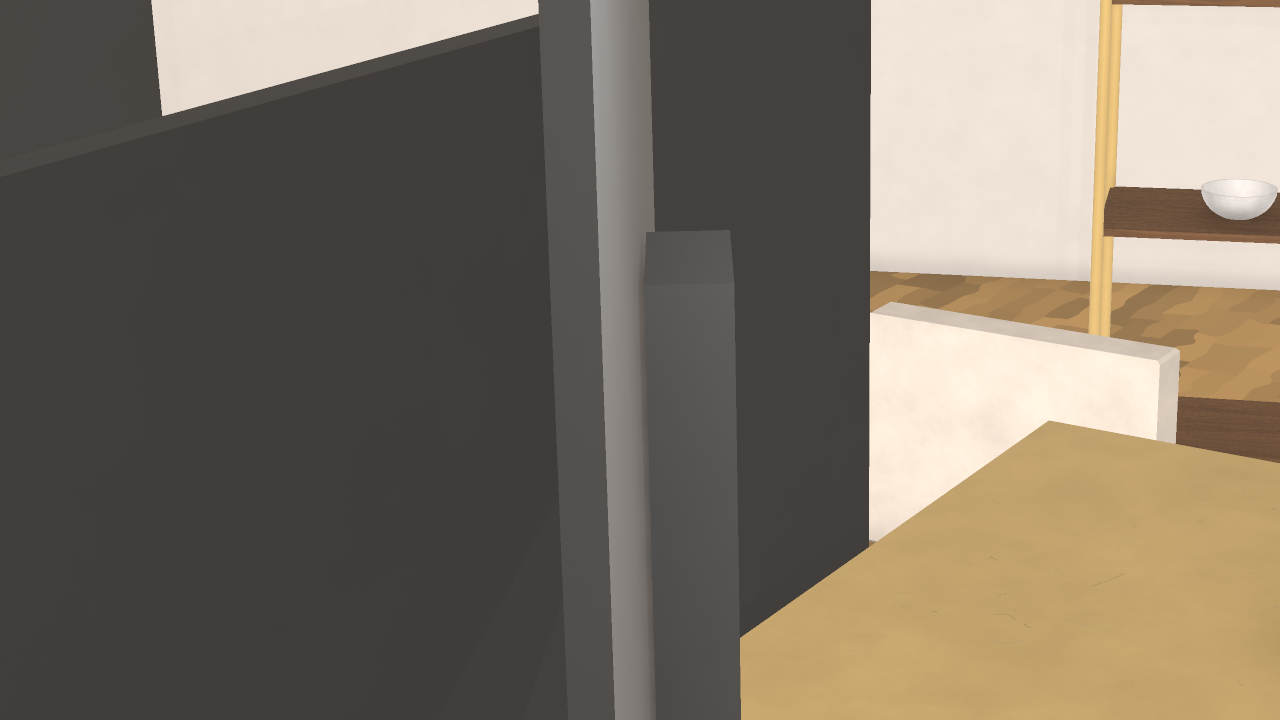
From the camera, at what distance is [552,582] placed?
1.16 metres

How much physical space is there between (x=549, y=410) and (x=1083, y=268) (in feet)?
9.16

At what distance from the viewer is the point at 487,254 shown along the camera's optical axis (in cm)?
107.2

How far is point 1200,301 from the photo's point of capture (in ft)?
12.12

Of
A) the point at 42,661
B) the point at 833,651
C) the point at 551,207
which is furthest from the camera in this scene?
the point at 833,651

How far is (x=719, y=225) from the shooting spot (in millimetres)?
1238

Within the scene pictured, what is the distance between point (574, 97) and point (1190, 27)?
343.1 centimetres

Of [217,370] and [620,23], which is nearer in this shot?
[620,23]

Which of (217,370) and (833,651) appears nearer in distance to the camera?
(217,370)

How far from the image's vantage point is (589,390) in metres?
0.38

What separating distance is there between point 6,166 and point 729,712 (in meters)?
0.35

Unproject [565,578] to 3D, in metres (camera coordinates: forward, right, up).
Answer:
(0.388, -0.012, -0.036)

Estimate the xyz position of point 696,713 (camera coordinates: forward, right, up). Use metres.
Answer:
(0.684, 0.017, -0.104)

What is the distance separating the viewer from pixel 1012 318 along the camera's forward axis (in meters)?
3.64

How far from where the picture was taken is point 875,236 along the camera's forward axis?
388.5 centimetres

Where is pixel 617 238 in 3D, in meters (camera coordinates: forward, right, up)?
(0.466, -0.005, 0.024)

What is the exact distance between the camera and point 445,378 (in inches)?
41.74

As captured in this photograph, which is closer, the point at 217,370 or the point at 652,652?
the point at 652,652

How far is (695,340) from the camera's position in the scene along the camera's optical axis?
64.7 cm

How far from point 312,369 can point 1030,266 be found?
2.96 metres

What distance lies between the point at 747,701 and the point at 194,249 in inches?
12.21

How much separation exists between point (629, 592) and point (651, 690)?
8.24 inches

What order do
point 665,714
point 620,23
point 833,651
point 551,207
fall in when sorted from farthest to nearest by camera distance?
1. point 833,651
2. point 665,714
3. point 620,23
4. point 551,207
